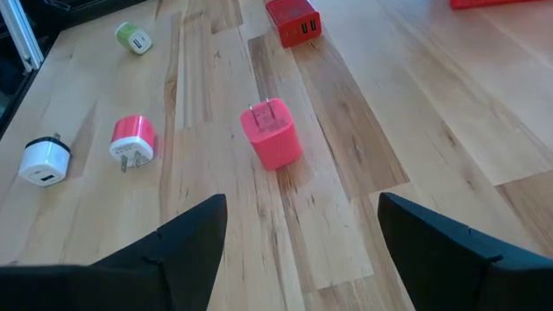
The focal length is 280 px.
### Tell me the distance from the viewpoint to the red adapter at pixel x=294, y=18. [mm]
Approximately 289 millimetres

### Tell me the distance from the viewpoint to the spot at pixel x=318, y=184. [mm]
Approximately 204 millimetres

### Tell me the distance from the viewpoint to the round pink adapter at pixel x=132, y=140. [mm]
Approximately 238 millimetres

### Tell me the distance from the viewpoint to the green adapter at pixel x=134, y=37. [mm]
Approximately 361 millimetres

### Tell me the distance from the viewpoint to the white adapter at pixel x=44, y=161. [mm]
Approximately 255 millimetres

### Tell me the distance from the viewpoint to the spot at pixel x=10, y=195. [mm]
Approximately 279 millimetres

